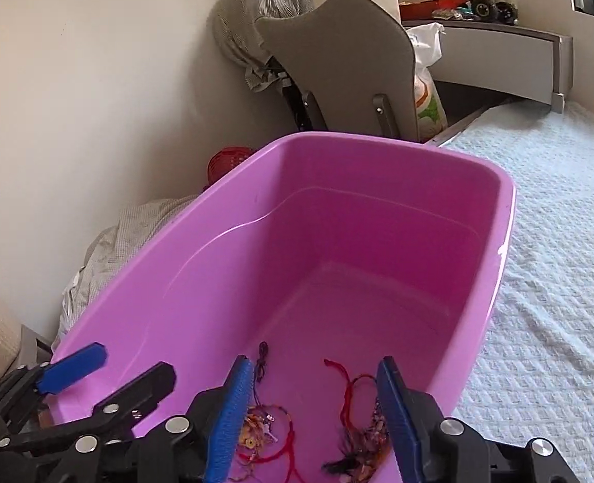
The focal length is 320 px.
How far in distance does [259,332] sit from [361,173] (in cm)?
22.2

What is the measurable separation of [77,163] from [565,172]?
1.347 metres

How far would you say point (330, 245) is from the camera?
412mm

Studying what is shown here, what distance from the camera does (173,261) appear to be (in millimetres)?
272

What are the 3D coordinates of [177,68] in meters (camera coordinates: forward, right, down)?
(0.960, -0.429, -0.641)

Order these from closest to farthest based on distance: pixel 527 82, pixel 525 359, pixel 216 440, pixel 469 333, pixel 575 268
pixel 216 440 < pixel 469 333 < pixel 525 359 < pixel 575 268 < pixel 527 82

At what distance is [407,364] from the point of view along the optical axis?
0.301m

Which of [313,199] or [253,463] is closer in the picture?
[253,463]

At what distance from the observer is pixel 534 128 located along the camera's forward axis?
60.8 centimetres

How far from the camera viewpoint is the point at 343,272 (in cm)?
41.7

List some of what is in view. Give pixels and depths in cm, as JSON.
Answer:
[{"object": "pink plastic tub", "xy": [190, 282], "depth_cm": 29.0}]

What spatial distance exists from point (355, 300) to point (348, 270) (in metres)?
0.049

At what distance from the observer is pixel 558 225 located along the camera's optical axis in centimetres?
37.4

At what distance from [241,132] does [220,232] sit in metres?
1.004

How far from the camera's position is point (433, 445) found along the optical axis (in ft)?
0.209

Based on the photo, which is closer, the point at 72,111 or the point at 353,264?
the point at 353,264

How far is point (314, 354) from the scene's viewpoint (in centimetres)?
33.9

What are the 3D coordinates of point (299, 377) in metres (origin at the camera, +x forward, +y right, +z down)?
(0.324, 0.002, 0.148)
